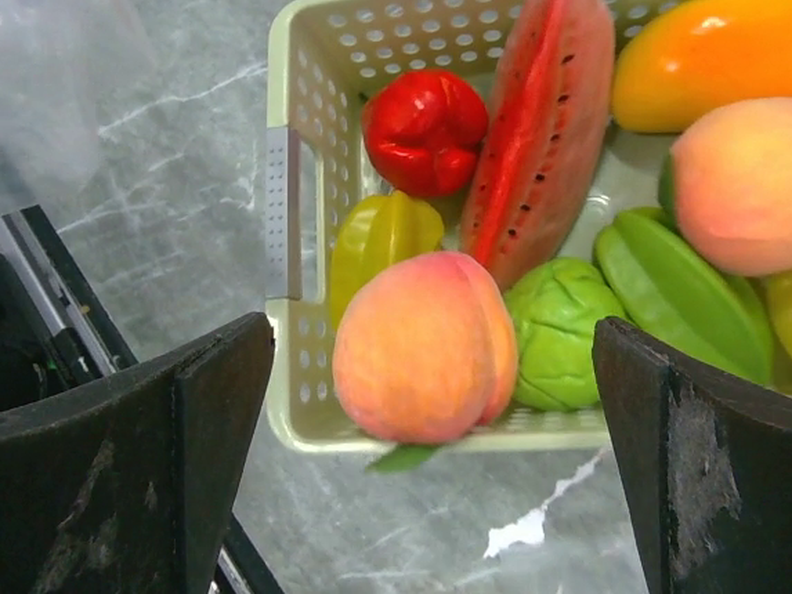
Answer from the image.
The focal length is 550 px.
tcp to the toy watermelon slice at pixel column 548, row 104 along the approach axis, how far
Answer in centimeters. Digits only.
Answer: 11.8
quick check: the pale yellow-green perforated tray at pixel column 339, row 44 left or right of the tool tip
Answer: left
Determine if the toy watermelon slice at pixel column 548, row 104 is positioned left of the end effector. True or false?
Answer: False.
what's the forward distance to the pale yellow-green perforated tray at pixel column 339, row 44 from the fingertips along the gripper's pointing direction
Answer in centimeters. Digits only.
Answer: 18.6
